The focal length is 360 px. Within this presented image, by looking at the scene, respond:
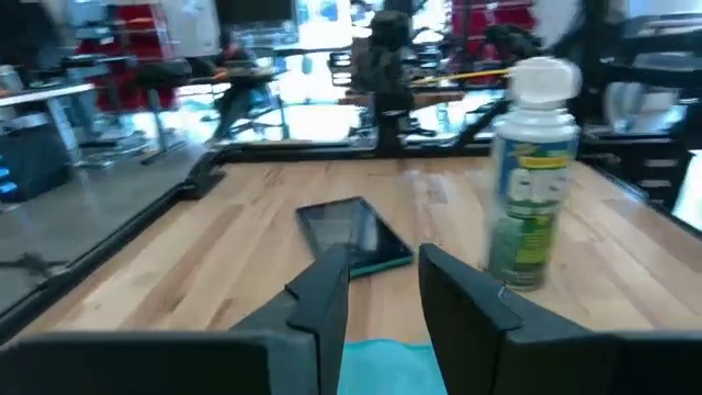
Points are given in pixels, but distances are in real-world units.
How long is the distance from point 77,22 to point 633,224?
4327 mm

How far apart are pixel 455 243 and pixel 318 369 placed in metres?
0.407

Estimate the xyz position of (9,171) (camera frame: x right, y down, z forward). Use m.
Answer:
(-3.078, -0.258, 3.142)

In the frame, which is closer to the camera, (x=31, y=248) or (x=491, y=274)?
(x=491, y=274)

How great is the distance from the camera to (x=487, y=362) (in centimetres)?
6.3

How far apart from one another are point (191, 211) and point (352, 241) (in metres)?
0.301

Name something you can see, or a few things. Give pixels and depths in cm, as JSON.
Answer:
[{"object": "cloth", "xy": [384, 357], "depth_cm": 28.5}]

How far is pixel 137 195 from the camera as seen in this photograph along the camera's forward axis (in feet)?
10.420

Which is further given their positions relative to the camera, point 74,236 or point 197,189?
point 74,236

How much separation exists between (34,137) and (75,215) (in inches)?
45.83

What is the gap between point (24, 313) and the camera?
36.4 cm

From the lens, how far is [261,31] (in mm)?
3395

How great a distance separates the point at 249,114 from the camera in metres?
3.391

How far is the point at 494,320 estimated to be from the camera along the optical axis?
0.062 meters

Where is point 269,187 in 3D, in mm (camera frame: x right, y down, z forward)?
(-159, -25, 665)

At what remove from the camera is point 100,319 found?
0.364m

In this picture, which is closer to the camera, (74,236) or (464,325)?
(464,325)

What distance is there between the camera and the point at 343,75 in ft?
1.979
